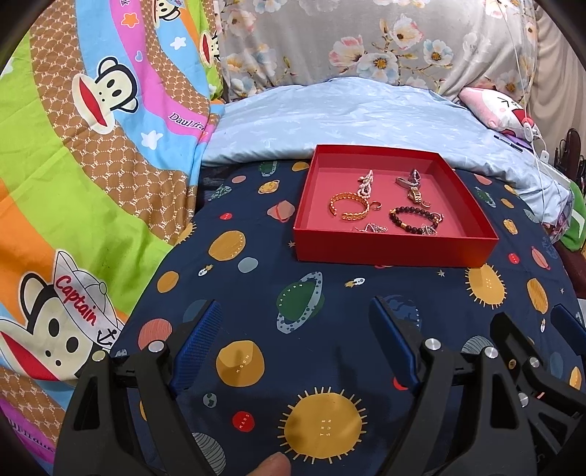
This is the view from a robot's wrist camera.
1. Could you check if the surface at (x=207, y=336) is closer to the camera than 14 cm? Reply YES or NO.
YES.
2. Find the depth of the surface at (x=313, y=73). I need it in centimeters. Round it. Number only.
93
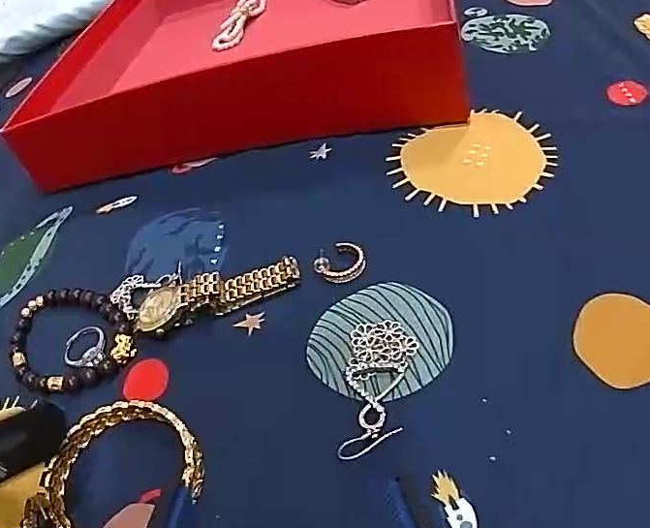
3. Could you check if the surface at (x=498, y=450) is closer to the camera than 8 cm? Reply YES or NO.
NO.
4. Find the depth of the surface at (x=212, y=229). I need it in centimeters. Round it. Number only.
25
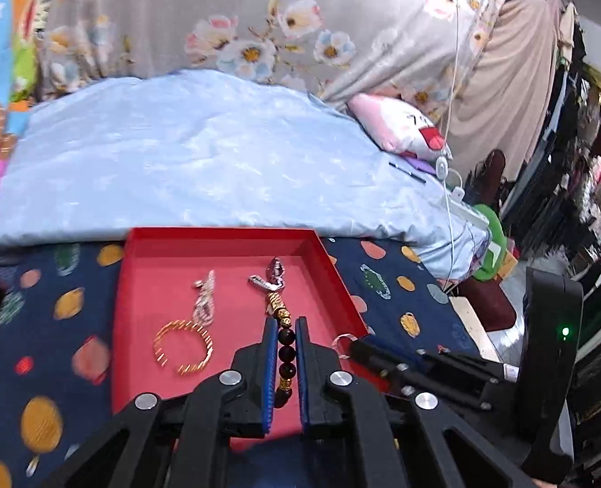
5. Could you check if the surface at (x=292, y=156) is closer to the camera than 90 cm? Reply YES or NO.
YES.
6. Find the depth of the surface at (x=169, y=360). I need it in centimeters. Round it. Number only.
23
